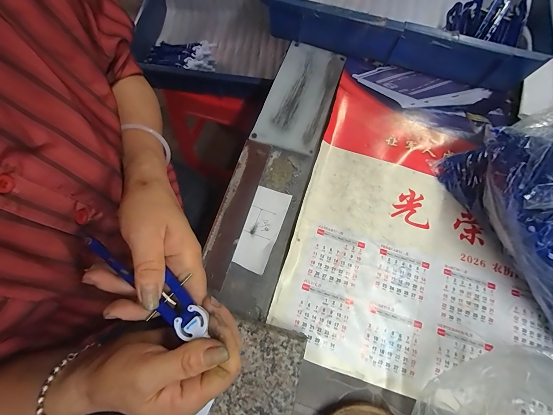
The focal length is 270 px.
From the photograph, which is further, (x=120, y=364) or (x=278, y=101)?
(x=278, y=101)

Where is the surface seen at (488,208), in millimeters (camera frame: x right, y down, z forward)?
(256, 1, 331)

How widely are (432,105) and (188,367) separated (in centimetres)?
47.2

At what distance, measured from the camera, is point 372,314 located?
32.0 centimetres

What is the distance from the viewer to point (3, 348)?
0.241m

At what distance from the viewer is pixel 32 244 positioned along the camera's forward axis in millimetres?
206

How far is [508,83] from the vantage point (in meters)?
0.423

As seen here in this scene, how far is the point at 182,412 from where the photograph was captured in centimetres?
19.3

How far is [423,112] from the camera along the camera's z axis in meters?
0.429

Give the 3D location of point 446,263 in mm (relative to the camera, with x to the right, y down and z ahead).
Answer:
(212, 70, 342)

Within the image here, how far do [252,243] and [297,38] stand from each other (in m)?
0.341

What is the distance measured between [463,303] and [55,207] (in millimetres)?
428

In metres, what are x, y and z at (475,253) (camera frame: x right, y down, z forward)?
(0.253, 0.058, 0.347)

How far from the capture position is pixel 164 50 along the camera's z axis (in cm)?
66.3

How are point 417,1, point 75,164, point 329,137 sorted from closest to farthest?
1. point 75,164
2. point 329,137
3. point 417,1

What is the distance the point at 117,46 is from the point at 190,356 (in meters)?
0.299

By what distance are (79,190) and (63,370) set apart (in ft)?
0.487

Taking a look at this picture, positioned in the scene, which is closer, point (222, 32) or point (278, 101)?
point (278, 101)

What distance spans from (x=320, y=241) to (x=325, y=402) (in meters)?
0.172

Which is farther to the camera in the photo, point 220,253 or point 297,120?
point 297,120

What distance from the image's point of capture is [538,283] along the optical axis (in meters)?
0.288

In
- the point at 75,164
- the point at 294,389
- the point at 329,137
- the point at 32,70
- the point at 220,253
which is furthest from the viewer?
the point at 329,137

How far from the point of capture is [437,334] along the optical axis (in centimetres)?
31.4
